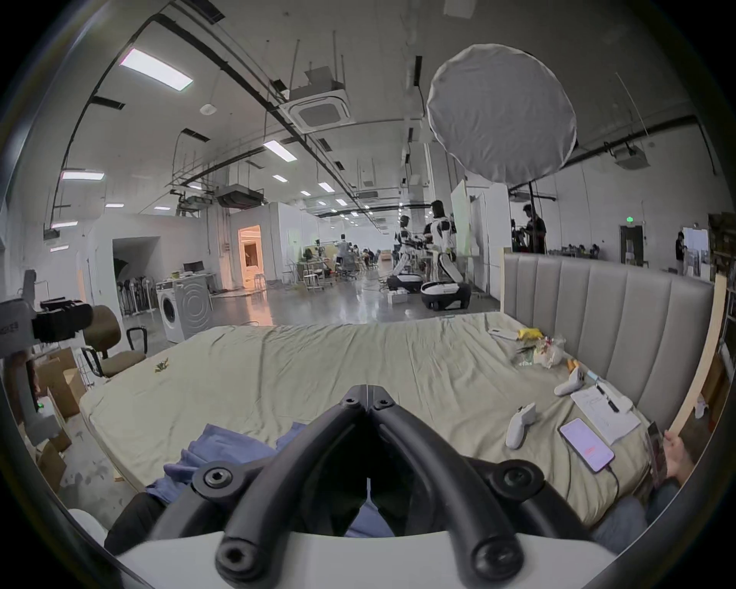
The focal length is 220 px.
[INFO] sensor-to-spot at (x=209, y=242) distance: 6280 mm
[INFO] d_depth(the spot at (x=373, y=334), the spot at (x=211, y=446)): 725 mm
[INFO] the spot at (x=354, y=270) camera range: 7018 mm
[INFO] depth of the spot at (x=459, y=425): 418 mm
[INFO] further back: the spot at (x=438, y=117) or the spot at (x=339, y=149): the spot at (x=339, y=149)
[INFO] d(the spot at (x=373, y=334), the spot at (x=209, y=242)): 7973 mm
